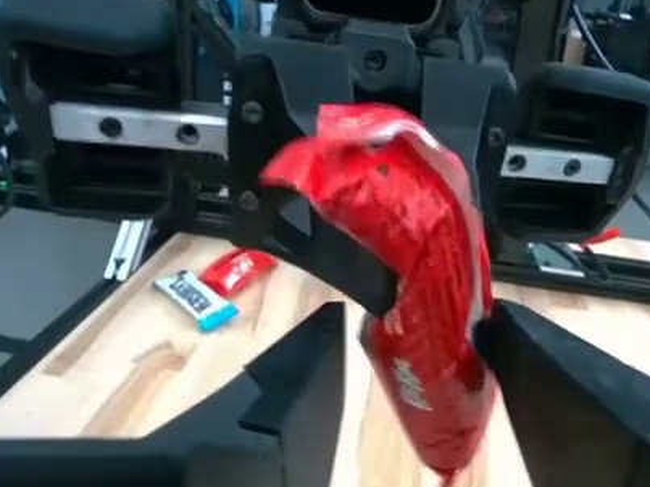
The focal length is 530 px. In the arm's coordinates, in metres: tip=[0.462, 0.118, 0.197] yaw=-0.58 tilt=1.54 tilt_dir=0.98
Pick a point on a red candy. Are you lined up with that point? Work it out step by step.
Red candy: pixel (412, 237)
Where the gripper would land if lowered straight down: below the picture
Error right in the picture ≈ -0.009 m
Error up in the picture ≈ -0.017 m, ignoring height (the point only appears above the landing spot because of the viewpoint)
Picture right, in the arm's axes = (cos(yaw), sin(yaw)) = (cos(-0.58), sin(-0.58)) = (0.836, -0.548)
Picture up, in the arm's axes = (-sin(yaw), cos(yaw)) = (0.548, 0.836)
Move = error right × picture right + error up × picture up = -0.009 × (0.836, -0.548) + (-0.017) × (0.548, 0.836) = (-0.017, -0.009) m
New position = tip + move = (0.462, 0.118) + (-0.017, -0.009) = (0.445, 0.109) m
Length of the move = √((-0.017)² + (-0.009)²) = 0.019 m
Lined up (within 0.02 m)? 0.019 < 0.02, so yes
